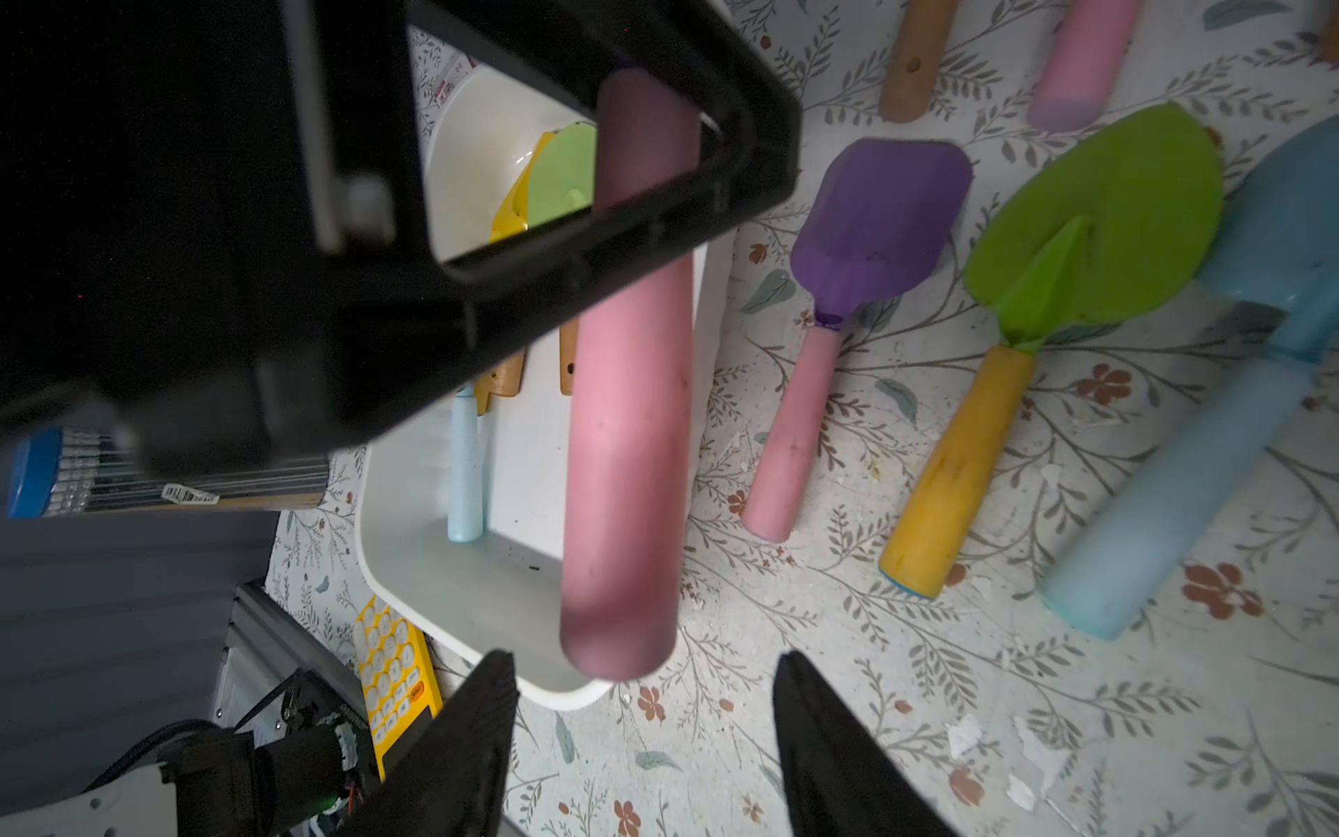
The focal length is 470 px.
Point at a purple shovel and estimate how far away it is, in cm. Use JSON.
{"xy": [872, 239], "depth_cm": 22.1}
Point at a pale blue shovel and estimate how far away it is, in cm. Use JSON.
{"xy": [1123, 553], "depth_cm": 16.4}
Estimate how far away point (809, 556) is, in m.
0.242
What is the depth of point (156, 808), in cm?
29.9
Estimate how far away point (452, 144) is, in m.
0.350
